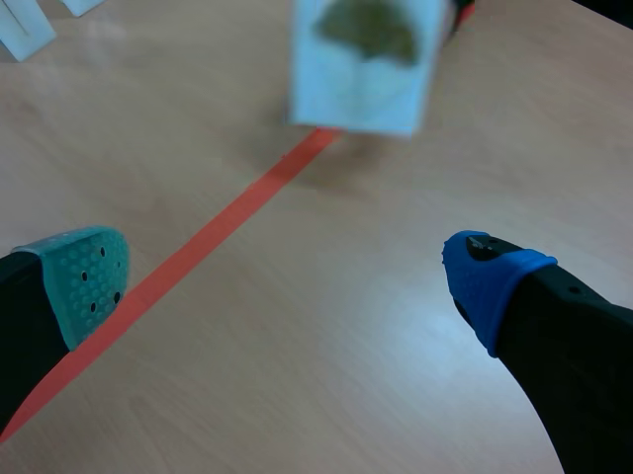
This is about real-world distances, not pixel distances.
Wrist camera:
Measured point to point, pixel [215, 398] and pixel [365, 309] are 12 cm apart.
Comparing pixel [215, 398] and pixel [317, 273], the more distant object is pixel [317, 273].
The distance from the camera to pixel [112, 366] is 26 cm.
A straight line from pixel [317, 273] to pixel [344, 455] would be 13 cm long.
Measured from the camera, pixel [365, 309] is 29 cm away.
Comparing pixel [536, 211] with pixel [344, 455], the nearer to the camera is pixel [344, 455].
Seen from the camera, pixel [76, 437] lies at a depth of 24 cm.
